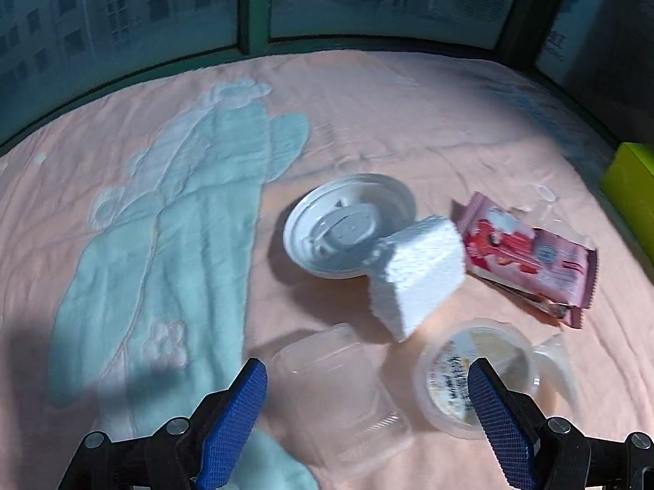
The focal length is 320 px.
Q1. If air were blown at the pink snack wrapper from the photo's middle outward, which way would the pink snack wrapper be pushed, right or left?
A1. Right

Q2. If a robot correctly reported which side of the white foam block at (416, 267) the pink snack wrapper is on, what did it report, left or right?
A2. Right

